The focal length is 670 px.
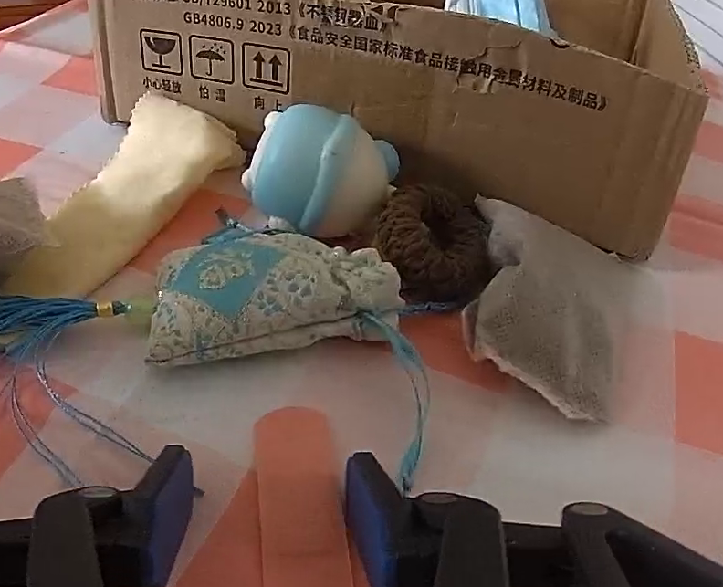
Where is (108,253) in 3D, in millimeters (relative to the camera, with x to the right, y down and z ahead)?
(-86, -14, 222)

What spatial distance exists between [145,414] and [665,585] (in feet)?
0.46

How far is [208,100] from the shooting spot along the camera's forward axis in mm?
273

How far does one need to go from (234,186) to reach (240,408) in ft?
0.38

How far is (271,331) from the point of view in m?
0.19

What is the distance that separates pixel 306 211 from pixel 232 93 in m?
0.08

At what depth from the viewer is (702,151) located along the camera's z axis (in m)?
0.35

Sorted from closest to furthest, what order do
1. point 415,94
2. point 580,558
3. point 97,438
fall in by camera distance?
point 580,558 < point 97,438 < point 415,94

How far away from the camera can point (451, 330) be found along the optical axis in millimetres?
217

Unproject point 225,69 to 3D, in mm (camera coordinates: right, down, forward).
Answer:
(-53, -91, 262)

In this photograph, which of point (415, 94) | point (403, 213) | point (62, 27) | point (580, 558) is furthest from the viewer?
point (62, 27)

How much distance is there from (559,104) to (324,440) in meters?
0.14

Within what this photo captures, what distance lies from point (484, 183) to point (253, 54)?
103 mm

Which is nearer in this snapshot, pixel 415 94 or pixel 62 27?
pixel 415 94

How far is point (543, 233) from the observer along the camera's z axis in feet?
0.77

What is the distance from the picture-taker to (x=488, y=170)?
9.94 inches

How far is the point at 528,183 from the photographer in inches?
9.83

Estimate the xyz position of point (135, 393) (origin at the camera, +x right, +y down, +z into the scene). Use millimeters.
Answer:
(-63, 28, 181)

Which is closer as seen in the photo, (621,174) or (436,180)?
(621,174)

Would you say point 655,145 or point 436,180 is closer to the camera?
point 655,145

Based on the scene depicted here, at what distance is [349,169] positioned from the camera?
224 millimetres

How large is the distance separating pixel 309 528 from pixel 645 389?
118mm

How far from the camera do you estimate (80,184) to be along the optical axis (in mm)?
265
